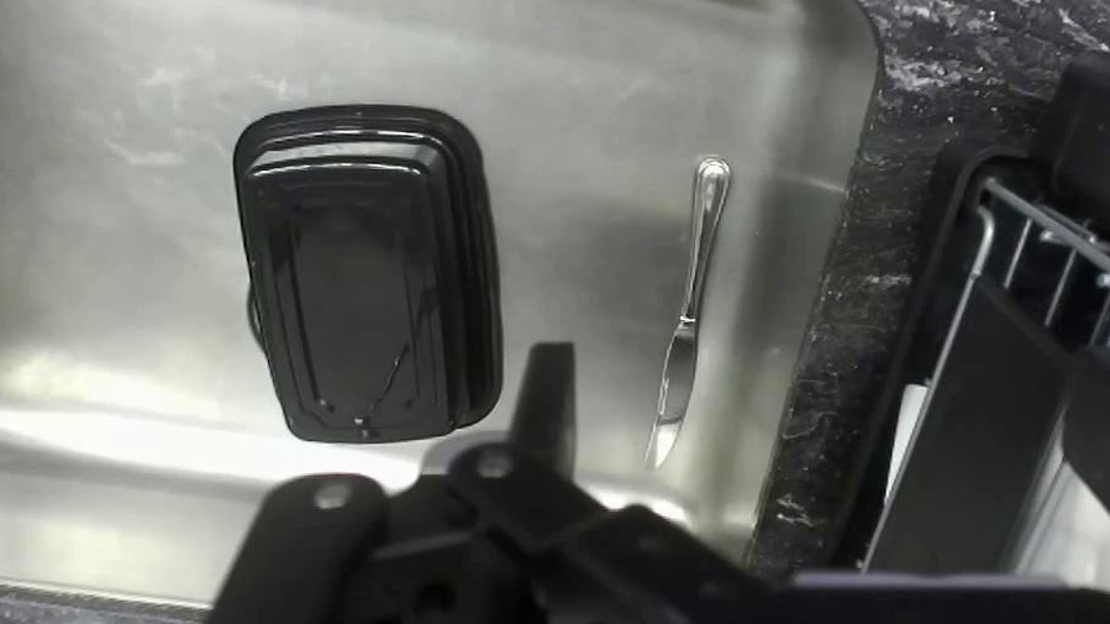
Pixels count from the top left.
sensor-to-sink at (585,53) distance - 21 inches
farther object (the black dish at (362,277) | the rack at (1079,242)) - the black dish
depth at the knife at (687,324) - 24 inches
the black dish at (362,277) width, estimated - 6 inches
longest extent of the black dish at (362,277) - 9 inches
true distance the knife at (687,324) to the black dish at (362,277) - 8 inches
